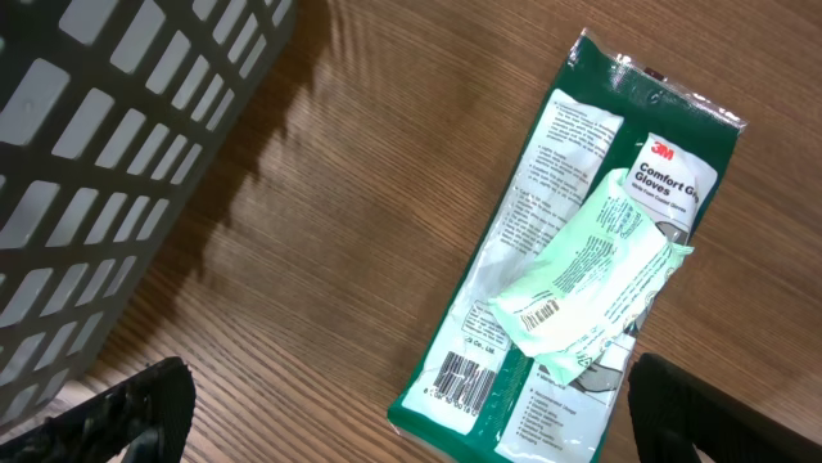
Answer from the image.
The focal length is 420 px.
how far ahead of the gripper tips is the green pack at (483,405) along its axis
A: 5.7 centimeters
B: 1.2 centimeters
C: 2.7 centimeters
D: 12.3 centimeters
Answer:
D
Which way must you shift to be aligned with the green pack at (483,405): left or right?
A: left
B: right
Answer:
B
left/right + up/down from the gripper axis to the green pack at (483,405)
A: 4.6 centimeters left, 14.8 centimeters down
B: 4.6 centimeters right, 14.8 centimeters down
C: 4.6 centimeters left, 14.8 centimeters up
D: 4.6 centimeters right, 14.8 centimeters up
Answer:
B
